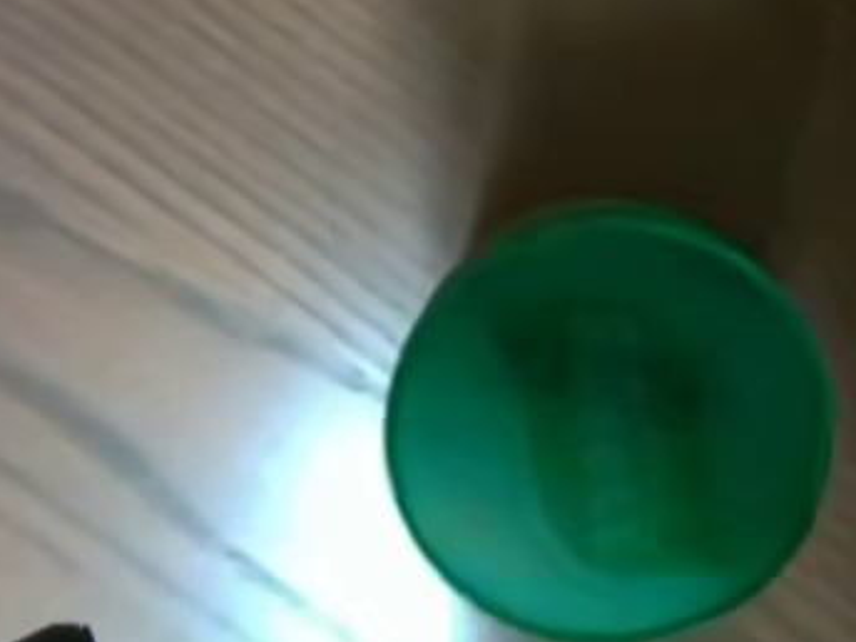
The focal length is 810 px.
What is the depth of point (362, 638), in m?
0.218
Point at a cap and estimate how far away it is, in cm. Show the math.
Position in the image: (610, 419)
Edge pixels: (421, 318), (801, 540)
Apparent size = √((801 - 421)² + (540 - 318)²) = 440 px
Real size ≈ 6.4 cm
Distance = focal length · real size / apparent size = 810 · 6.4 / 440 = 11.8 cm
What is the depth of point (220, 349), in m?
0.199
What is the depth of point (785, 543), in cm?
11.8
